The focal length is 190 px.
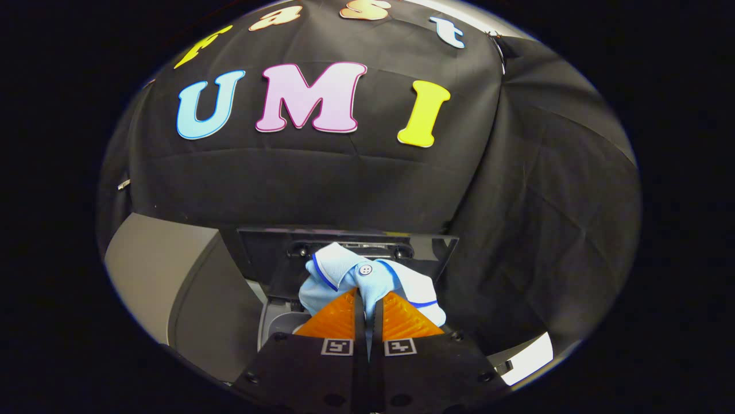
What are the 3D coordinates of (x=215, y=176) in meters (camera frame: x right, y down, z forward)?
(-0.638, -0.177, 0.555)

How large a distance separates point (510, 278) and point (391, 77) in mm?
1021

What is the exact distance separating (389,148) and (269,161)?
0.459 m

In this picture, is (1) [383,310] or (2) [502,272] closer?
(1) [383,310]

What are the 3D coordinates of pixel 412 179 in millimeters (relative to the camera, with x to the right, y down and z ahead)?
(173, -174, 779)

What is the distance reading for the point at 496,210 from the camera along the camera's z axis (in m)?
0.711

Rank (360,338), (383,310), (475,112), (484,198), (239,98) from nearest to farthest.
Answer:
1. (360,338)
2. (383,310)
3. (239,98)
4. (475,112)
5. (484,198)

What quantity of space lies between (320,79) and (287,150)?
32.3 cm

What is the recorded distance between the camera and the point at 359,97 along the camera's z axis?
0.529m

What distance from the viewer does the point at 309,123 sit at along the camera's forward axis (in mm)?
558

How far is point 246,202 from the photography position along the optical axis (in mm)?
667

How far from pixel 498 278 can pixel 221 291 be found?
37.34 inches

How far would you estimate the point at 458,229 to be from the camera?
3.062 ft

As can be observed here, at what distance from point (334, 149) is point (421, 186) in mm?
414

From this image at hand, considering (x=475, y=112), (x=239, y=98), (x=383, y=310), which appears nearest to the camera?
(x=383, y=310)

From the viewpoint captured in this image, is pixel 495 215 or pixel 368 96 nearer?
pixel 368 96

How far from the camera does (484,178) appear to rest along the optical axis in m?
0.767

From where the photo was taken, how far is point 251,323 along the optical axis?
0.869 feet

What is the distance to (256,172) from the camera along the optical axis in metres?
0.613

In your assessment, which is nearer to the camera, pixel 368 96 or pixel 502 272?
pixel 368 96

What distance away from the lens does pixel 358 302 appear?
0.116 m

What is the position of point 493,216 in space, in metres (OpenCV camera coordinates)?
(0.549, 0.010, 0.726)

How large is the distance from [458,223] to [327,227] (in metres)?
0.672
